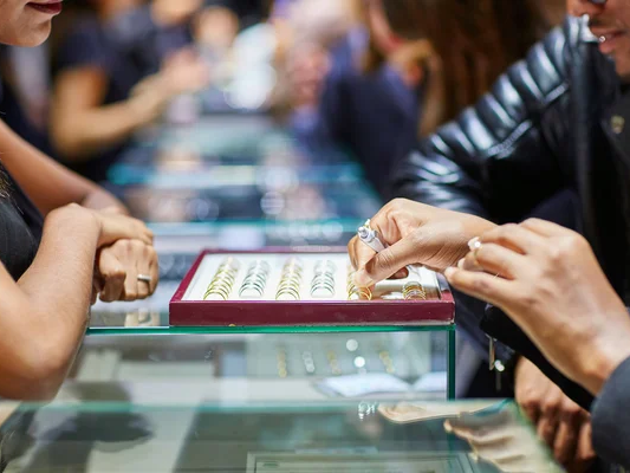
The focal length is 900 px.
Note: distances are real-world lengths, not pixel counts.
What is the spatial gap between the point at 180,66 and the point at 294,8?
29.4 inches

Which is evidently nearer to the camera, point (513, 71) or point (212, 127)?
point (513, 71)

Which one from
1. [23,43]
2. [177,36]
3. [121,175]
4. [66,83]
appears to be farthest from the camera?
[177,36]

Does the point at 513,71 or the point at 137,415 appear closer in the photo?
the point at 137,415

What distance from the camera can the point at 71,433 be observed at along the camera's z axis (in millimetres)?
999

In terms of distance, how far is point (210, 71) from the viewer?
18.2 feet

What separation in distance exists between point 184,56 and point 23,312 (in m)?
4.27

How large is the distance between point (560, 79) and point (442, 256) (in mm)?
751

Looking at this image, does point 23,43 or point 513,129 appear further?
point 513,129

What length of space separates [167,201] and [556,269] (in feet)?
5.49

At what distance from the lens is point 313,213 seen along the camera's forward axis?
2.23 metres

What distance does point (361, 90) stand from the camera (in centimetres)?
361

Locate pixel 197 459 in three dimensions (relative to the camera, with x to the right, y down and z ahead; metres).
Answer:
(-0.12, 0.24, 0.95)

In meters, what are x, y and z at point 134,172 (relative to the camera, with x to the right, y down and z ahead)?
(-0.55, -0.20, 2.76)

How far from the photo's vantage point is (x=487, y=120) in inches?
68.1

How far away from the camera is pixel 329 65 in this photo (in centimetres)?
422

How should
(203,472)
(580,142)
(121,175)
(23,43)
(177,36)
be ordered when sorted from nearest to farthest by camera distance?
1. (203,472)
2. (23,43)
3. (580,142)
4. (121,175)
5. (177,36)

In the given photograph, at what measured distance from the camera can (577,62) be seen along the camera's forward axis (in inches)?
62.7

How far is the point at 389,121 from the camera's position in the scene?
3.23m

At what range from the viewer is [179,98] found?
15.5 ft

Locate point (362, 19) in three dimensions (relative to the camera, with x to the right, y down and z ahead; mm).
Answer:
(189, -869, 3591)

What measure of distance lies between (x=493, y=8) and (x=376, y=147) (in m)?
1.20

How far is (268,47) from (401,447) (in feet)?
16.2
